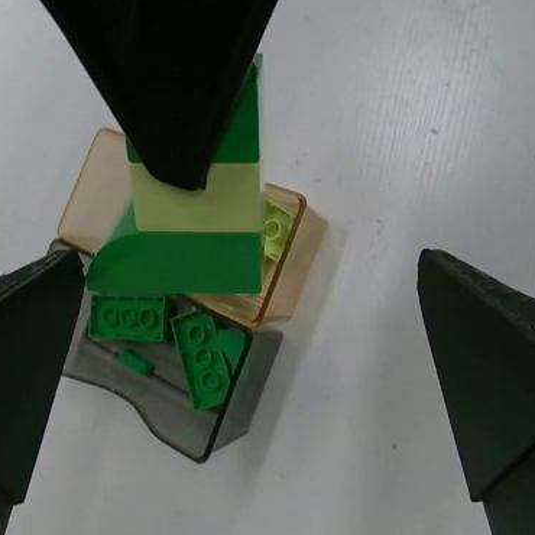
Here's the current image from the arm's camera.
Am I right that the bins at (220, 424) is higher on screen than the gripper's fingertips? no
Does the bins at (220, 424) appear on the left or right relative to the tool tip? left
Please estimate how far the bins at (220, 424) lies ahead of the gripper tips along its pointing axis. approx. 1.8 centimeters
